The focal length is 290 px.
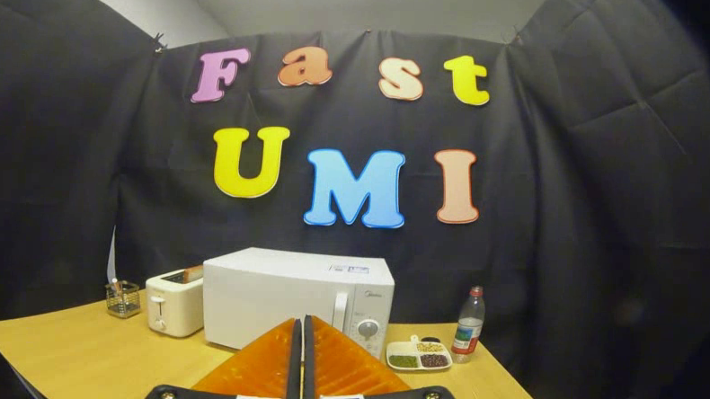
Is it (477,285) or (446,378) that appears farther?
(477,285)

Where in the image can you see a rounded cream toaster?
(174, 302)

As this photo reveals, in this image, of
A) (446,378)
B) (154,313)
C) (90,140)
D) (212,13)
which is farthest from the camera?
(212,13)

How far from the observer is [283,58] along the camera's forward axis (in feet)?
3.67

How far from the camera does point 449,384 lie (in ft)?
1.45

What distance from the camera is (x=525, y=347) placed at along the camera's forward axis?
0.79 metres

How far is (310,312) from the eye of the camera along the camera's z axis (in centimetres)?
52.6

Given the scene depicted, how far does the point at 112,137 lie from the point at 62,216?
1.460 feet

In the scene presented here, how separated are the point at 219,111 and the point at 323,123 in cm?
44.2

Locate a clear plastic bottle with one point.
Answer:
[469, 325]

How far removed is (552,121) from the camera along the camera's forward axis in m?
0.86

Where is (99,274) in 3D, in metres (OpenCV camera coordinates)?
(-1.033, 0.363, 0.833)

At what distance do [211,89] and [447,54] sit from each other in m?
1.05

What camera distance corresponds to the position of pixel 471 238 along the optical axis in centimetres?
99.0

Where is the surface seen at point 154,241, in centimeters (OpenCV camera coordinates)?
(-79.3, 19.4, 96.8)

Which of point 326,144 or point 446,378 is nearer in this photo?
point 446,378

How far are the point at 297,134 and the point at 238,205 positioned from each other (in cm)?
37.1

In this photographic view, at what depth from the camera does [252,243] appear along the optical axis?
984 mm

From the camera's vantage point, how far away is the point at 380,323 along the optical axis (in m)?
0.52

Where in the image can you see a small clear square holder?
[122, 297]
